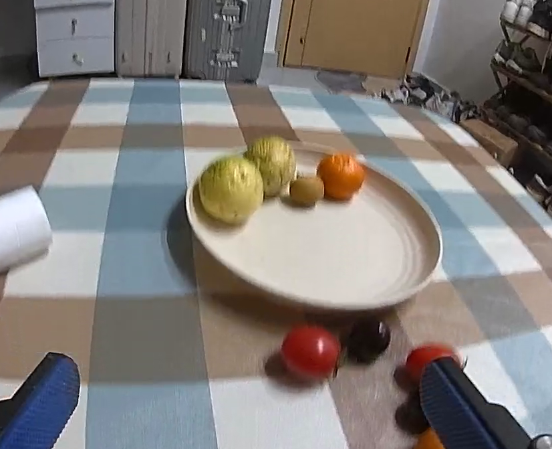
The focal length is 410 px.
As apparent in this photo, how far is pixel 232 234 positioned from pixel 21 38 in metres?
2.608

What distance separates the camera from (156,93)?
608 millimetres

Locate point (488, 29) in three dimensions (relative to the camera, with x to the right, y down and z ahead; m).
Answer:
(1.516, -1.375, 2.385)

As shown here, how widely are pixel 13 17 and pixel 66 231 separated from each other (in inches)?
99.97

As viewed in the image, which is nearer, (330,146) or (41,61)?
(330,146)

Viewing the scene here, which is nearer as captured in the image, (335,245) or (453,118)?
(335,245)

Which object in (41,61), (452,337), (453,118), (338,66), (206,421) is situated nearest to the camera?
(206,421)

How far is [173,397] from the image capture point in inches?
9.07

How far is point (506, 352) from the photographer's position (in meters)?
0.300

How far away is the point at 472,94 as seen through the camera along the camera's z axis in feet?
8.601

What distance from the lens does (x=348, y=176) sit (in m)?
0.407

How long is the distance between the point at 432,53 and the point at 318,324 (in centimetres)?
338.6

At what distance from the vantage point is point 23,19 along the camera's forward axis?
6.522ft

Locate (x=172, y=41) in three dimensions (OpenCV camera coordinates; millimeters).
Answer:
(-539, -976, 1990)

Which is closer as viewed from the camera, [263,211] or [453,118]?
[263,211]

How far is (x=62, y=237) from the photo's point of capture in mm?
322

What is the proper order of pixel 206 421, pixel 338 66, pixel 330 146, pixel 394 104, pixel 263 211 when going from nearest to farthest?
pixel 206 421
pixel 263 211
pixel 330 146
pixel 394 104
pixel 338 66

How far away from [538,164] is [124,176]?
1.981 m

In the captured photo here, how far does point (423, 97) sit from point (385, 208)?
2.442 metres

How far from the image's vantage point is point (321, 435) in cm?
22.5

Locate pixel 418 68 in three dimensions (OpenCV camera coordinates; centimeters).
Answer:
(123.5, -134.1, 322.8)

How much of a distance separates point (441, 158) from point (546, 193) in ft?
4.915

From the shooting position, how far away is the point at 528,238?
1.483ft
